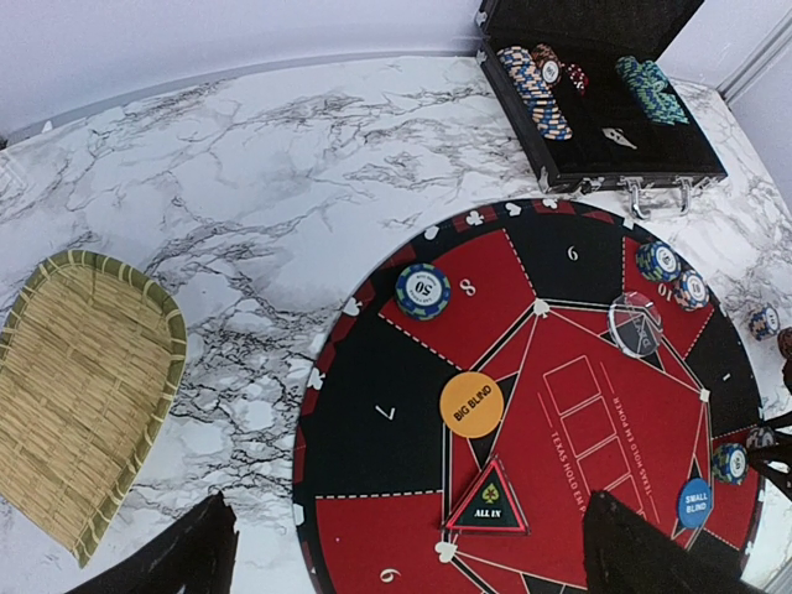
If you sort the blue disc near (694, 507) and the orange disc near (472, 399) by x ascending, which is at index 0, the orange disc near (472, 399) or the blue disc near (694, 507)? The orange disc
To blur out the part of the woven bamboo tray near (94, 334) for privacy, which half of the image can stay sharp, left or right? Right
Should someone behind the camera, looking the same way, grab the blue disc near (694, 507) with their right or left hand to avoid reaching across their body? Right
